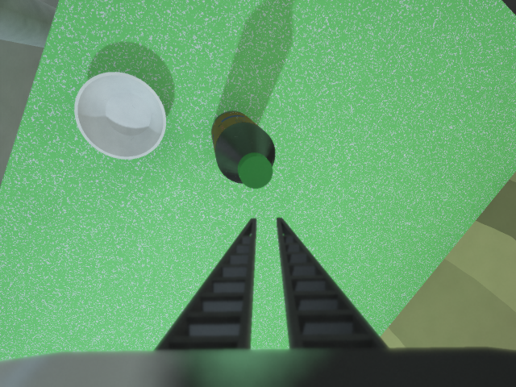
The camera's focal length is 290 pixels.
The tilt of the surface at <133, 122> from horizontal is 0 degrees.
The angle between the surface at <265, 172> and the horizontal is 0 degrees.
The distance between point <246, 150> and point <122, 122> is 23 cm.
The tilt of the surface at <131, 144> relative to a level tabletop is 54 degrees.
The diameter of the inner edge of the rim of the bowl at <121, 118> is 10 cm.
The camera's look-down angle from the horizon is 66 degrees.
